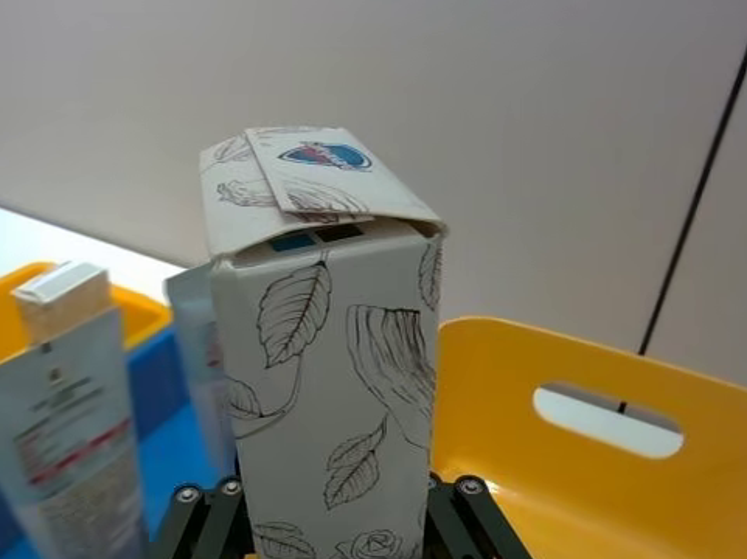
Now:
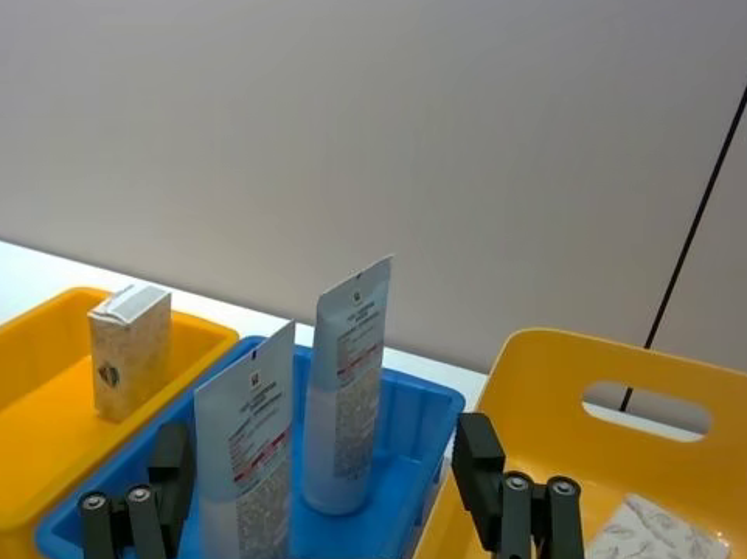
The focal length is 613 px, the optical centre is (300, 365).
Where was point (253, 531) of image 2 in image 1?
[78, 537]
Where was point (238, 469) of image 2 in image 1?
[34, 471]
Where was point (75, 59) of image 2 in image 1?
[54, 25]
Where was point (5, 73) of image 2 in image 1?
[0, 44]
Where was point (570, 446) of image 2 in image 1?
[522, 454]
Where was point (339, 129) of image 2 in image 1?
[299, 85]
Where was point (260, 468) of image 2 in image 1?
[71, 469]
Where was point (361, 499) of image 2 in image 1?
hidden
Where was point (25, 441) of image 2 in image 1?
out of view
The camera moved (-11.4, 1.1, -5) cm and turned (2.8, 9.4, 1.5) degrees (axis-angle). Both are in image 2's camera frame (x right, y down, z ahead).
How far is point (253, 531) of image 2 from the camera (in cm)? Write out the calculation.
Match in image 1: (78, 537)
Lens distortion: small
Without the rotation = (78, 537) rotated by (-2.8, -9.4, -1.5) degrees = (-43, 593)
Disparity in x = -43 - 253 = -296 px
Pixels from centre = -43 - 300 = -343 px
Depth = (focal length * move right - pixels from centre * move ahead) / disparity = (613 * (-11.4) - (-343) * (-5)) / (-296) = (-6988.2 - 1715) / (-296) = -8703.2 / (-296) = 29.4 cm
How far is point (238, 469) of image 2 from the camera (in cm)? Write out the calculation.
Match in image 1: (34, 471)
Lens distortion: small
Without the rotation = (34, 471) rotated by (-2.8, -9.4, -1.5) degrees = (-96, 523)
Disparity in x = -96 - 238 = -334 px
Pixels from centre = -96 - 300 = -396 px
Depth = (focal length * move right - pixels from centre * move ahead) / disparity = (613 * (-11.4) - (-396) * (-5)) / (-334) = (-6988.2 - 1980) / (-334) = -8968.2 / (-334) = 26.9 cm
